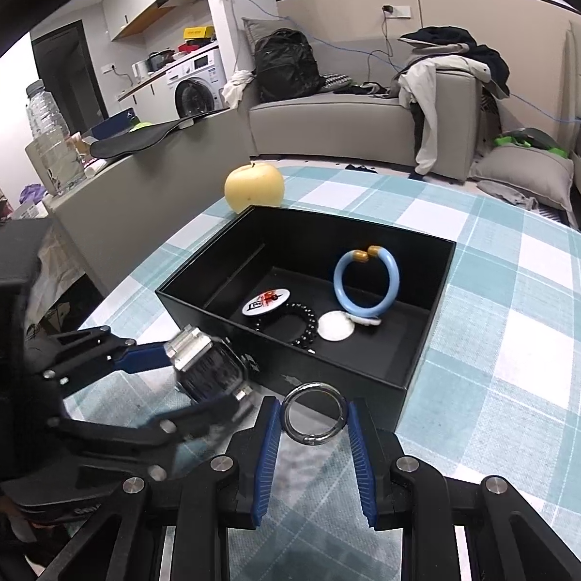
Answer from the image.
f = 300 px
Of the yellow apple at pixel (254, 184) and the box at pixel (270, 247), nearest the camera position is the box.
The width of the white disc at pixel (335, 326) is 0.028m.
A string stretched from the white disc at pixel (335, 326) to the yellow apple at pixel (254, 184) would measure 0.205m.
